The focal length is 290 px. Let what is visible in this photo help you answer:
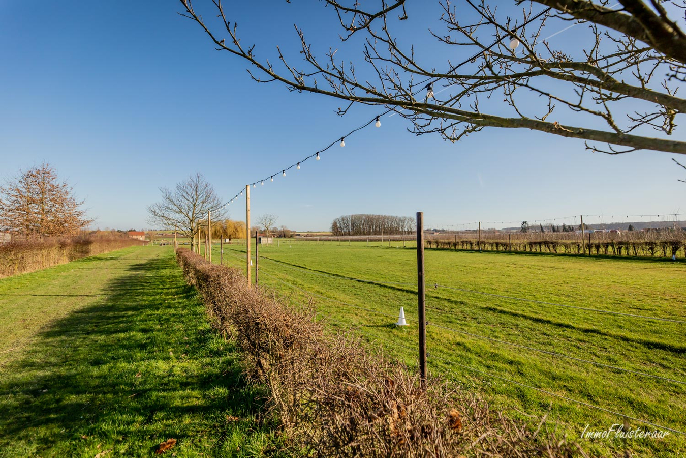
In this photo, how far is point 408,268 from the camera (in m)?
17.3

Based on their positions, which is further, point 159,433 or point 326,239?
point 326,239

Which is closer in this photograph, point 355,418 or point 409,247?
point 355,418

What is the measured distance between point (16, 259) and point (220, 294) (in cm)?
1718

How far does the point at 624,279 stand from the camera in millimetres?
12016

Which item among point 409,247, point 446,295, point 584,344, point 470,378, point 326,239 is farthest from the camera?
point 326,239

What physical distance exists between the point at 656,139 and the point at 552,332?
661 cm

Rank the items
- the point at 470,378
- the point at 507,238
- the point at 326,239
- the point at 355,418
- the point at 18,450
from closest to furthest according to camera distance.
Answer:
the point at 355,418
the point at 18,450
the point at 470,378
the point at 507,238
the point at 326,239

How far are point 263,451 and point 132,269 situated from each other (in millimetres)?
21525

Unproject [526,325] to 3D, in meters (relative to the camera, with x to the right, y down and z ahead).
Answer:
(4.40, 2.30, 6.84)

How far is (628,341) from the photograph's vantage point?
18.7ft

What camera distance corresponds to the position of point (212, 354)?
192 inches

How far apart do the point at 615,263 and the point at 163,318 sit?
76.2ft

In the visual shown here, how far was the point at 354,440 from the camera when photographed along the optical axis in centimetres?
149

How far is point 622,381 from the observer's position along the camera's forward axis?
423cm

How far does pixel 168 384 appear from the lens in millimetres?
3957

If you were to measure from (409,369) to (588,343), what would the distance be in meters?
4.04

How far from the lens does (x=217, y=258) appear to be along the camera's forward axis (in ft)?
83.3

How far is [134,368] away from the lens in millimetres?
4516

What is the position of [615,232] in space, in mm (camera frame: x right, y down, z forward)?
(23392, 283, 24516)

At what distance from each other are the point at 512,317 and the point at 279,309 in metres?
6.66

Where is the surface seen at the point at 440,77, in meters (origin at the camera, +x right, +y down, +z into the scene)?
(0.69, -1.06, 2.00)

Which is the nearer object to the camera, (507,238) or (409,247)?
(507,238)
